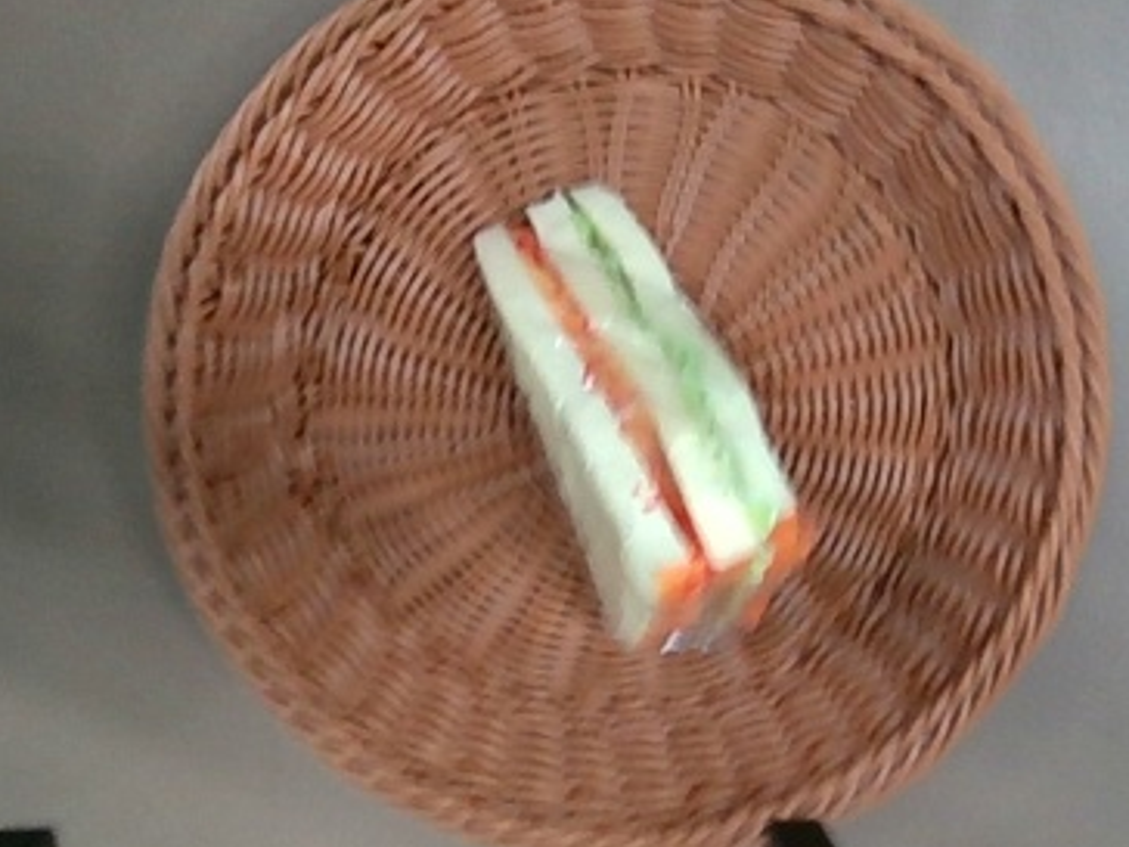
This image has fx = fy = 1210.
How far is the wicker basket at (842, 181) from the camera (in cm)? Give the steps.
Real size ≈ 28.7 cm
Edges: (147, 392), (1105, 392)
Size in pixels = 1105 - 147 = 958 px
Depth = focal length * real size / size in pixels = 1210 * 28.7 / 958 = 36.2 cm
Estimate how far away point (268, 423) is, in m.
0.401
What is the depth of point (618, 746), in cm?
41.8
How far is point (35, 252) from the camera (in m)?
0.416
